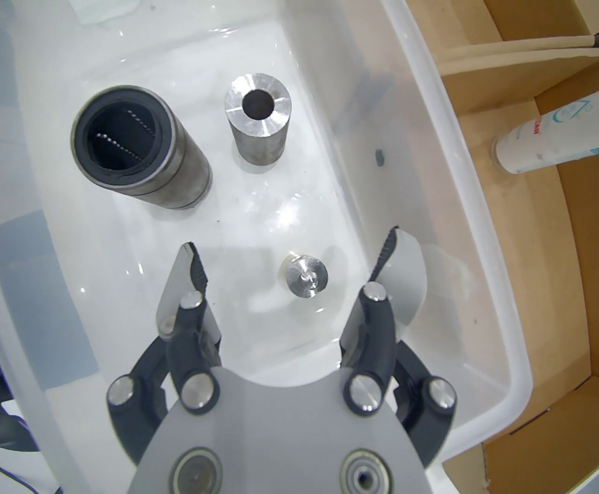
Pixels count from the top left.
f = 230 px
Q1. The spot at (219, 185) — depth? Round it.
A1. 18 cm

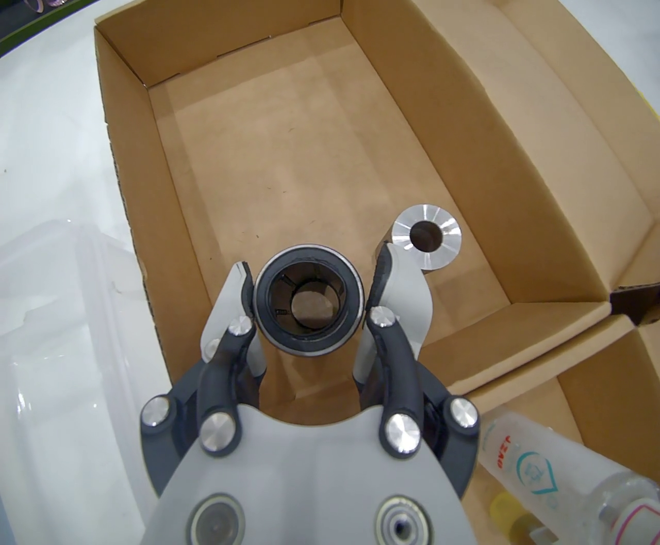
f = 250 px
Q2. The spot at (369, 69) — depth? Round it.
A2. 21 cm

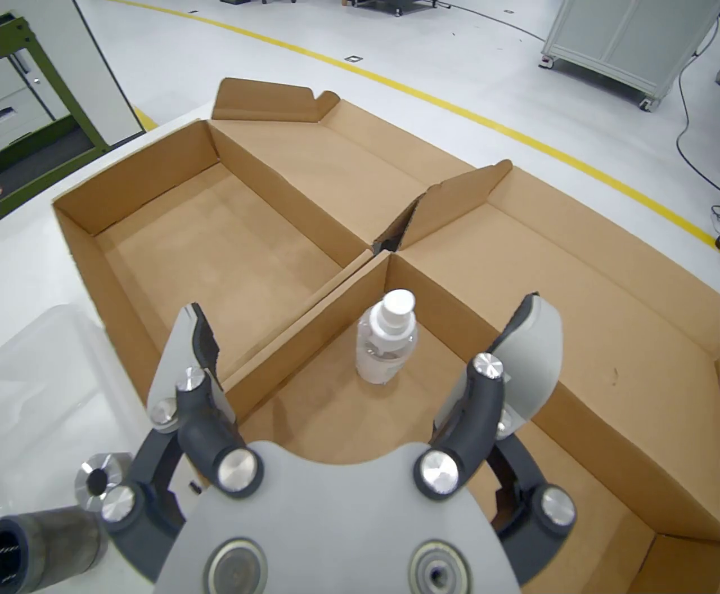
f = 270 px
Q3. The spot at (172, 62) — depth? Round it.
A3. 207 cm

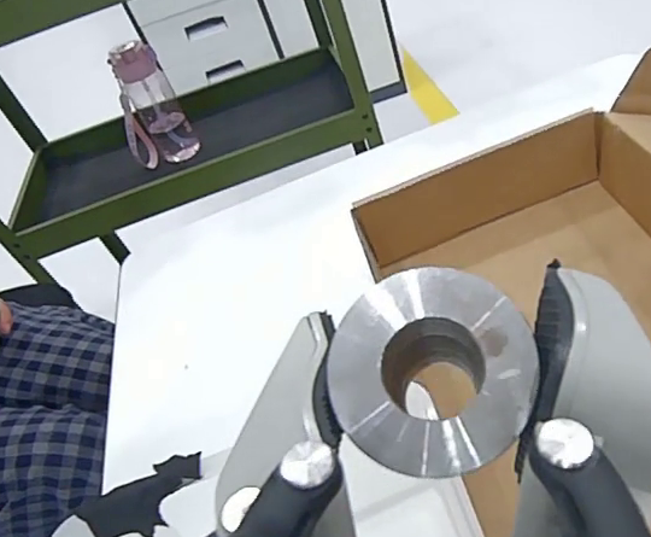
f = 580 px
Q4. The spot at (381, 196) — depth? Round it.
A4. 44 cm

